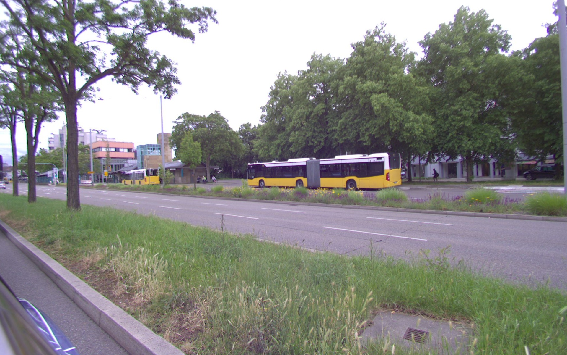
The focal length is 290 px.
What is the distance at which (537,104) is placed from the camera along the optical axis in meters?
24.1

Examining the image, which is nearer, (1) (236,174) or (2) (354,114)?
(2) (354,114)

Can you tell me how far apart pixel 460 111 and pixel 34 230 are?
94.5 ft

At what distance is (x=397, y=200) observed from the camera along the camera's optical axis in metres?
14.6

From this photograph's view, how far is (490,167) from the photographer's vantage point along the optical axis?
159 ft

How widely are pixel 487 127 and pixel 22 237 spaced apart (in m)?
30.5

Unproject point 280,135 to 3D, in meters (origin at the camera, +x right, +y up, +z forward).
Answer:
(0.24, 5.04, 37.16)

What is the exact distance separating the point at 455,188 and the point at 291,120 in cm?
1920

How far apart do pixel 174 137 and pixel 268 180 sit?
1034 inches

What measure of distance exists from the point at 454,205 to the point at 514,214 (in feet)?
8.75

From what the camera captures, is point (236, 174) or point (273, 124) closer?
point (273, 124)

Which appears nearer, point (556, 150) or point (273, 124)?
point (556, 150)

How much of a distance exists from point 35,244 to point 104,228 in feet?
4.46

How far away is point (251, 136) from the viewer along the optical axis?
7556 cm

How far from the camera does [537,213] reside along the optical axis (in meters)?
10.7

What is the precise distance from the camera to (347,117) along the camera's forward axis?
91.3ft

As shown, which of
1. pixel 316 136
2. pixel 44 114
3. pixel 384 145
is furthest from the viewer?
pixel 316 136

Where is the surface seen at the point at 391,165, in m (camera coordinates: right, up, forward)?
(8.96, 0.87, 23.44)

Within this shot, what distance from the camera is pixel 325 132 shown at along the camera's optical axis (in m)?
32.6

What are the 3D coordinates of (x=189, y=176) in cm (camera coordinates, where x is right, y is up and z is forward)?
(-1744, -5, 5706)

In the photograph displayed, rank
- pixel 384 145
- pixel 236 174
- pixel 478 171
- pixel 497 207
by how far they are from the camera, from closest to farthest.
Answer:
1. pixel 497 207
2. pixel 384 145
3. pixel 478 171
4. pixel 236 174

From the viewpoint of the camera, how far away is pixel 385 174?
23.3m

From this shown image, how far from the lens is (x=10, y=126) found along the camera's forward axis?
23138 mm
